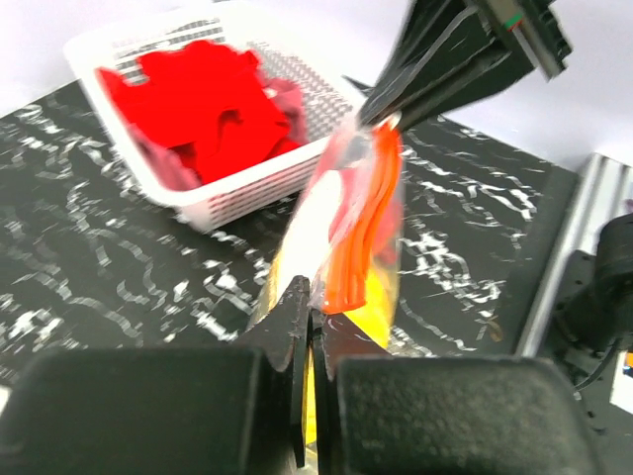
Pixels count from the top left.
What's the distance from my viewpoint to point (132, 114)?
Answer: Approximately 440 mm
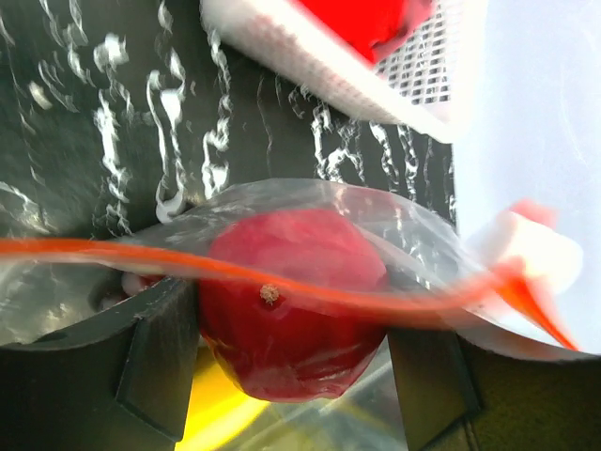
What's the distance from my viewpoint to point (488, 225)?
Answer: Approximately 569 mm
